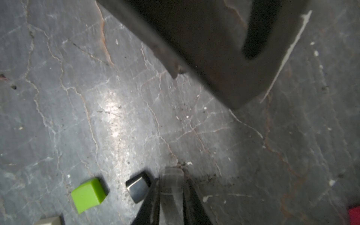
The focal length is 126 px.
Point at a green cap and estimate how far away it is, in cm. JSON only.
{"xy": [87, 194], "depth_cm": 9.3}
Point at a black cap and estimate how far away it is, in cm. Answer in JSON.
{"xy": [138, 187], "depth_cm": 9.4}
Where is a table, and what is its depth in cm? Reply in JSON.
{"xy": [116, 109], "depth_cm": 9.7}
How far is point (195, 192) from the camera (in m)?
0.082
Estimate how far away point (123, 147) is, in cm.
9.8
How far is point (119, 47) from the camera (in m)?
0.096
